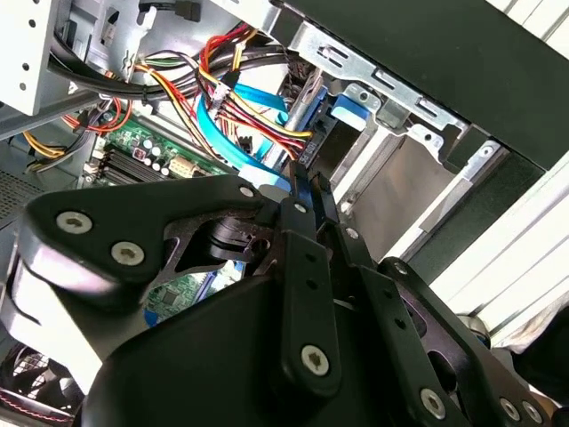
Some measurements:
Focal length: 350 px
nearest to cam (point (142, 100)|point (225, 205)): point (225, 205)
point (52, 336) camera range (cm): 7.1
point (225, 180) depth (cm): 11.2
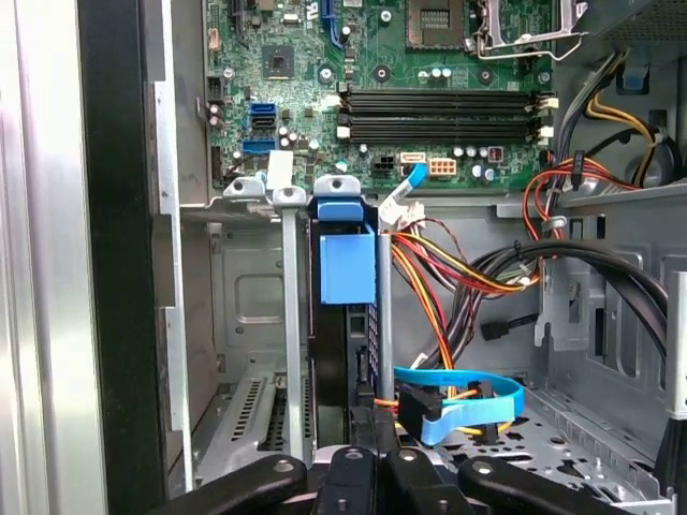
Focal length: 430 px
point (646, 137) camera range (cm): 26.2
point (305, 180) depth (cm): 29.3
